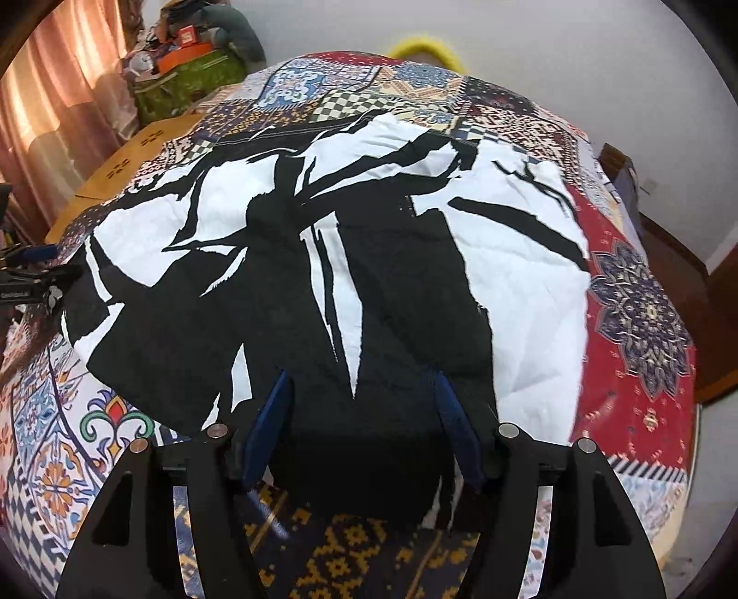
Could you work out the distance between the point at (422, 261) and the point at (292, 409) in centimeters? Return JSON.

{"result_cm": 8.9}

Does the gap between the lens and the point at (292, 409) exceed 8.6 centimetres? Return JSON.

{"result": true}

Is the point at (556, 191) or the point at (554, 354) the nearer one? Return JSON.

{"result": "point at (554, 354)"}

